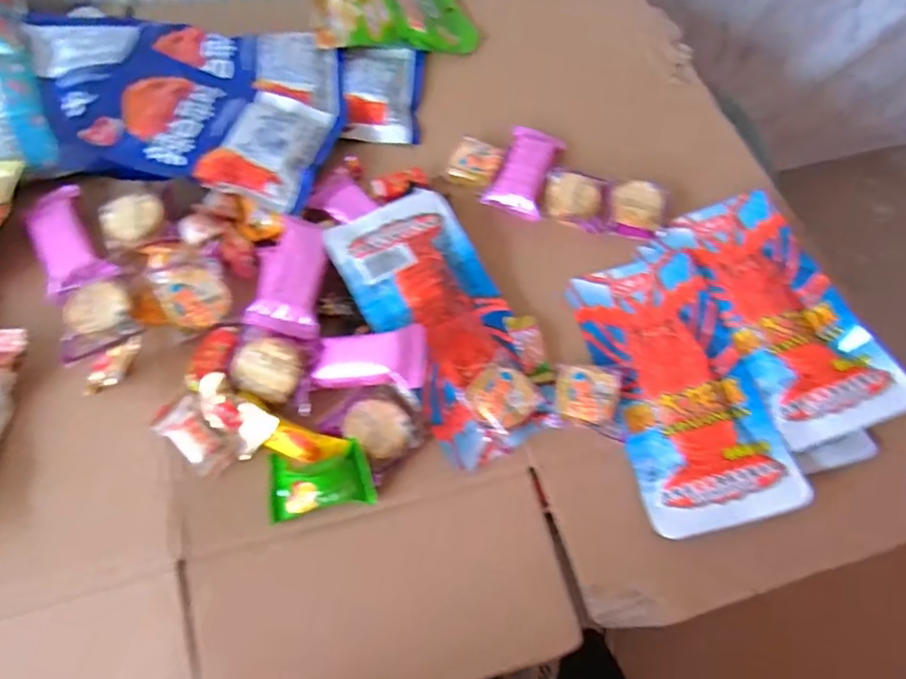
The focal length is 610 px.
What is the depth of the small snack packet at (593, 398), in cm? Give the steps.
Edges: (607, 368), (607, 436)
Real span ~ 4.7 cm
Span in the image = 436 - 368 = 68 px
Distance from the camera = focal length * real span / span in the image = 610 * 4.7 / 68 = 42.2 cm
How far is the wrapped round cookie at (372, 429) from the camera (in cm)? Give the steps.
Edges: (317, 422), (425, 437)
Real span ~ 7.1 cm
Span in the image = sqrt((425 - 317)**2 + (437 - 422)**2) = 109 px
Distance from the camera = focal length * real span / span in the image = 610 * 7.1 / 109 = 39.7 cm
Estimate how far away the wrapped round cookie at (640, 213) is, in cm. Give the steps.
Edges: (608, 206), (666, 206)
Real span ~ 4.7 cm
Span in the image = 666 - 608 = 58 px
Distance from the camera = focal length * real span / span in the image = 610 * 4.7 / 58 = 49.4 cm
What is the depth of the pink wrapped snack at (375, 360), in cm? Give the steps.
Edges: (318, 357), (426, 357)
Real span ~ 7.2 cm
Span in the image = 426 - 318 = 108 px
Distance from the camera = focal length * real span / span in the image = 610 * 7.2 / 108 = 40.7 cm
